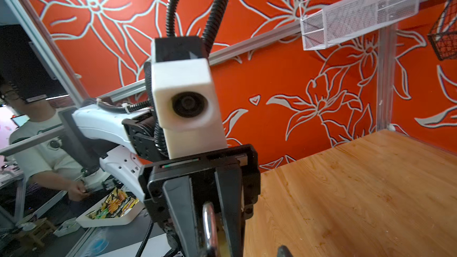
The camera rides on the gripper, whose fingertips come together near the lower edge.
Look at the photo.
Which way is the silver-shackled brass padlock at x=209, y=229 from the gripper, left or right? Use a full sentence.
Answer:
The side of the gripper that the silver-shackled brass padlock at x=209, y=229 is on is the left.
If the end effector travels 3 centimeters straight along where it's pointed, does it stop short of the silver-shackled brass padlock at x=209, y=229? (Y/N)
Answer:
N.
